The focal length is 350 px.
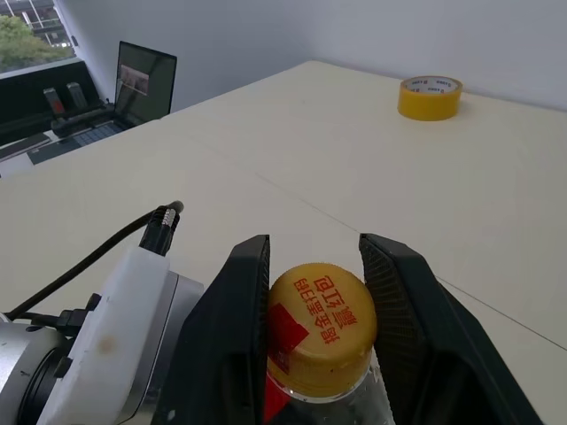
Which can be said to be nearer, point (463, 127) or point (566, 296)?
point (566, 296)

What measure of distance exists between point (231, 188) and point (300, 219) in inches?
4.04

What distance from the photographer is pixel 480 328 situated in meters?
0.06

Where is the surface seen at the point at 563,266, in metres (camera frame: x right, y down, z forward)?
(0.223, 0.043, 0.271)

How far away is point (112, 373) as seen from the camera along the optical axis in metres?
0.09

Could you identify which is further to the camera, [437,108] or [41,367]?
[437,108]

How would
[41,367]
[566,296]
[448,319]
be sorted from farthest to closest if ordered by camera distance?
1. [566,296]
2. [41,367]
3. [448,319]

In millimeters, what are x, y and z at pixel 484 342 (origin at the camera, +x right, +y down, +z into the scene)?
(36, 23, 61)

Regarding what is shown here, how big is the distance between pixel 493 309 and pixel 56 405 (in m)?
0.26

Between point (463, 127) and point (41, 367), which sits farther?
point (463, 127)

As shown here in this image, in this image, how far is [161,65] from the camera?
0.87 m

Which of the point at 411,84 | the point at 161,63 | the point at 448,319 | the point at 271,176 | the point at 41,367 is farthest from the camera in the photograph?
the point at 161,63

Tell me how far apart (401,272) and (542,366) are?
0.682 feet

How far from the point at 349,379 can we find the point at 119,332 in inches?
2.56

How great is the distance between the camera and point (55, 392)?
95 mm

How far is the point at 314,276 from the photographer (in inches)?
3.43

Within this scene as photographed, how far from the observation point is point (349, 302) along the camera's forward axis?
8.2 cm

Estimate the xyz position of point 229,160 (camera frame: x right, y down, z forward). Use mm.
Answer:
(-66, -69, 469)

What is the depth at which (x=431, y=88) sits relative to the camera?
0.54m

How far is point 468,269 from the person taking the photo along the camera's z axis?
0.28m

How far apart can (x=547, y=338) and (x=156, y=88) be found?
2.993 ft

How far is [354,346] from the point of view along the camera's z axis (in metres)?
0.07
